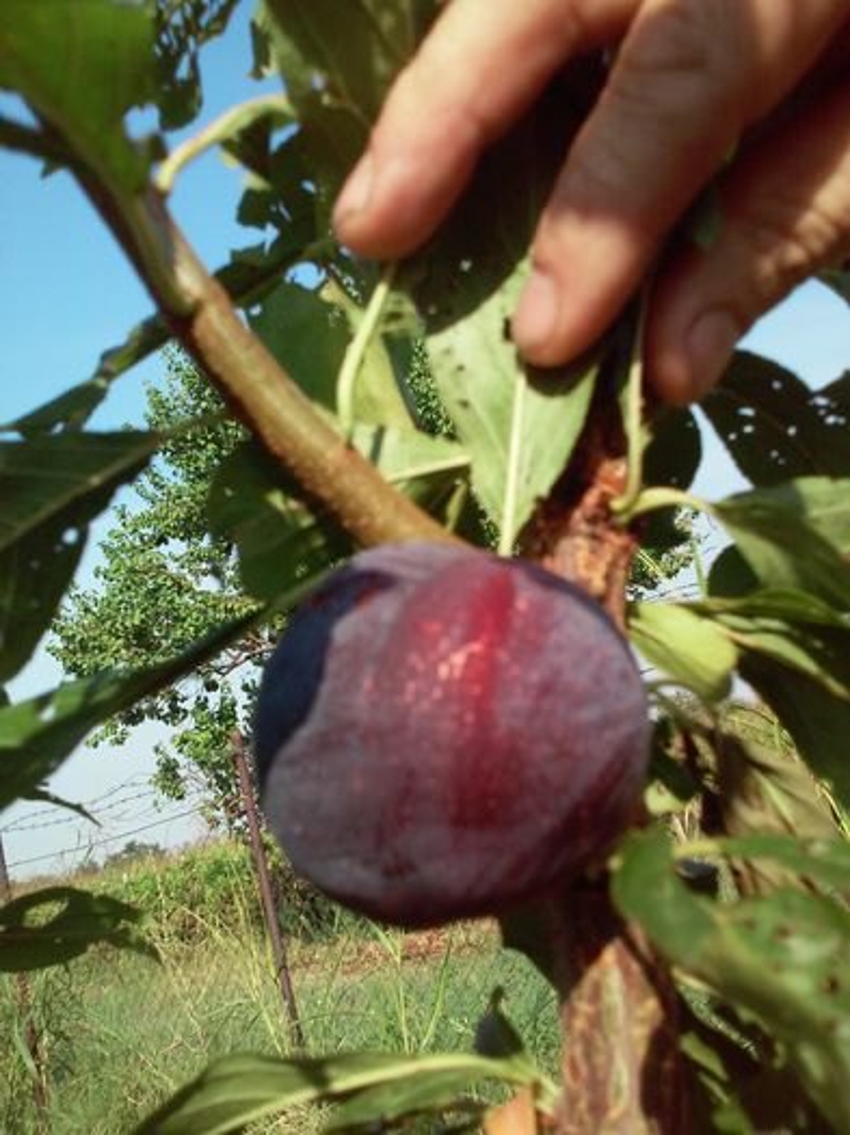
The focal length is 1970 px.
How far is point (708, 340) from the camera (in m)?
0.308
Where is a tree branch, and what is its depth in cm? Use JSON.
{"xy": [589, 919], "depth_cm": 27.3}
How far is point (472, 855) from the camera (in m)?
0.253
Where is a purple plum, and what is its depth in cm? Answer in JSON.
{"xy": [446, 733], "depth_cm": 24.9}
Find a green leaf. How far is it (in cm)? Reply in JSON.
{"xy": [483, 310], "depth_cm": 30.9}
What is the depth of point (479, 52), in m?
0.290
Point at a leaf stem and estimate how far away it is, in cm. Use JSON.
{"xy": [634, 416], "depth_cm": 28.8}
